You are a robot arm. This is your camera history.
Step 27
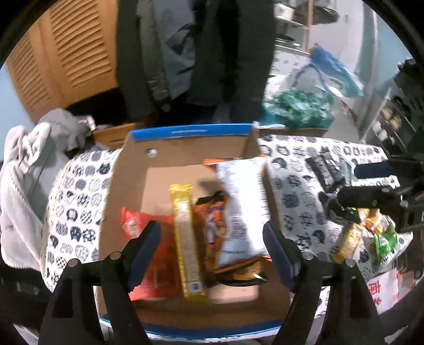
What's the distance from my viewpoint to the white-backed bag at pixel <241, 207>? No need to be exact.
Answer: about 17 cm
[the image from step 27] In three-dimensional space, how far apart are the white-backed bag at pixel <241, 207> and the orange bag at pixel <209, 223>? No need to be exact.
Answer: about 6 cm
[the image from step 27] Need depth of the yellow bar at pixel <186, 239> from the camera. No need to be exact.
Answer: about 24 cm
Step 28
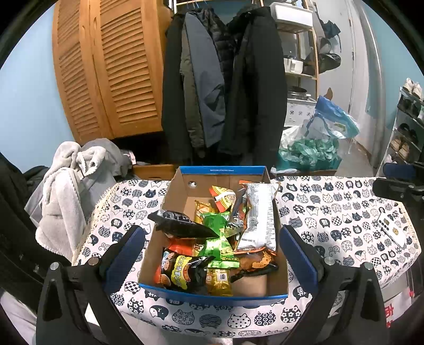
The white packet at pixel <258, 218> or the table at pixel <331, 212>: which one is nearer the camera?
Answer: the white packet
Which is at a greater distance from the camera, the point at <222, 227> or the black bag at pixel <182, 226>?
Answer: the point at <222, 227>
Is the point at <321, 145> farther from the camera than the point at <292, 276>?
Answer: yes
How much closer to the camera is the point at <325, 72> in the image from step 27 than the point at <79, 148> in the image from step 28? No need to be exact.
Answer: 10 cm
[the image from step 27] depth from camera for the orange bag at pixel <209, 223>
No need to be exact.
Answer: about 21 cm
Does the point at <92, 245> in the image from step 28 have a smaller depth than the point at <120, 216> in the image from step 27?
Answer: no
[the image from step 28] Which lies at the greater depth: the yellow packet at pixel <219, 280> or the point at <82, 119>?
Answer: the point at <82, 119>
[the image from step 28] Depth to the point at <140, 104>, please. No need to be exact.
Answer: about 66 cm
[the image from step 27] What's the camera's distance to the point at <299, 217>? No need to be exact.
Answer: about 27 cm
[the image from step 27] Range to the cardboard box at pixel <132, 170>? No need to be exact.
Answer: about 27 cm
